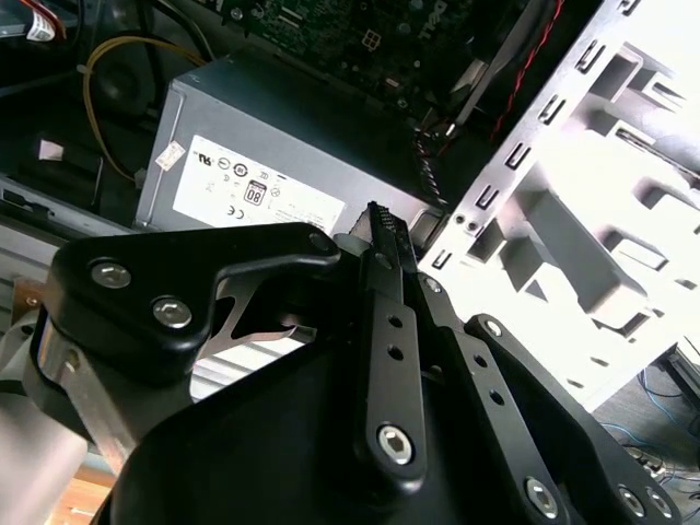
Q1. What is the true 3D distance from pixel (210,186) to pixel (242,42)? Round it.
A1. 16 cm.

Q2. Check whether the distance from the camera to pixel (298,326) exceeds 22 cm. (yes/no)
A2. No.

Q3. how much farther is pixel (210,186) compared to pixel (103,255)
Round it.
A3. 13 cm.

Q4. What's the length of the vector from pixel (576,42) to pixel (538,394)? Round it.
A4. 13 cm.

